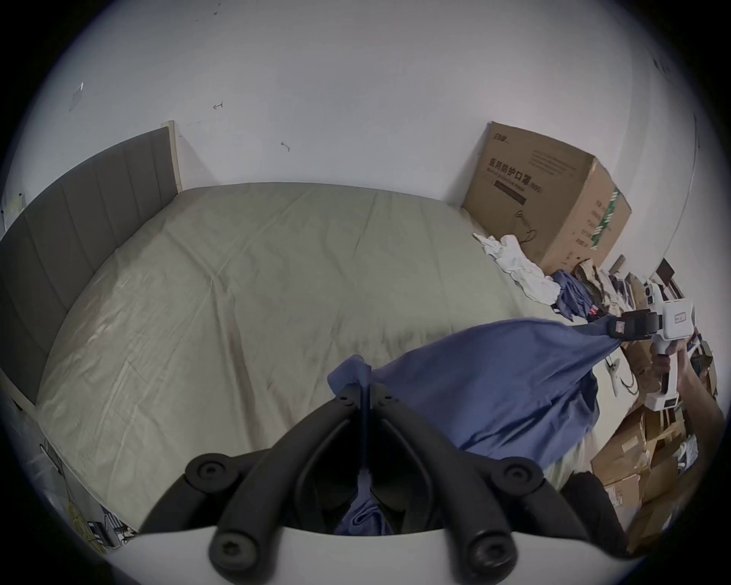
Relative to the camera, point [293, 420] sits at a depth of 238 mm.
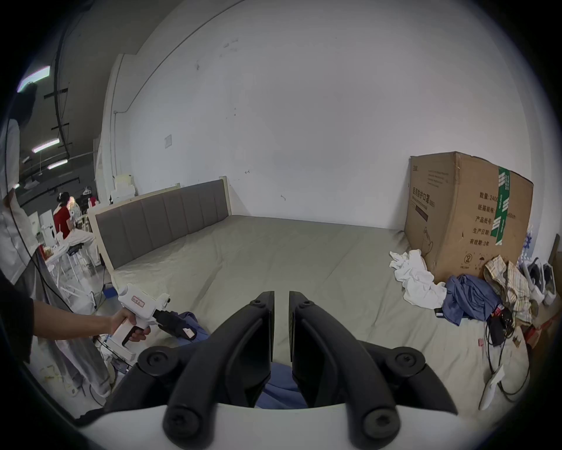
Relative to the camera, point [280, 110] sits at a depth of 1058 mm.
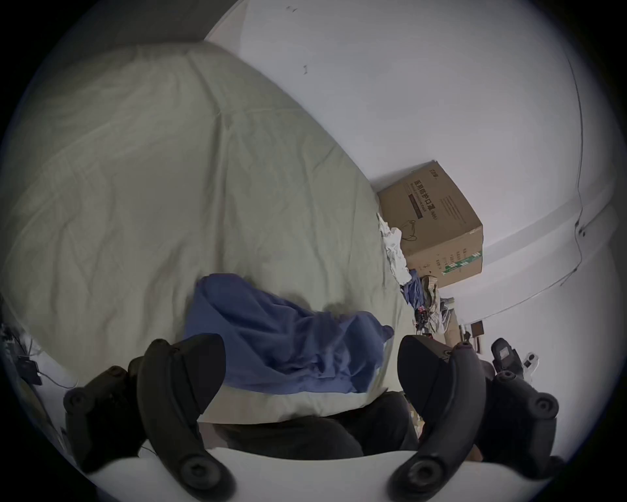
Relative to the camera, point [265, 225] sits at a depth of 307 mm.
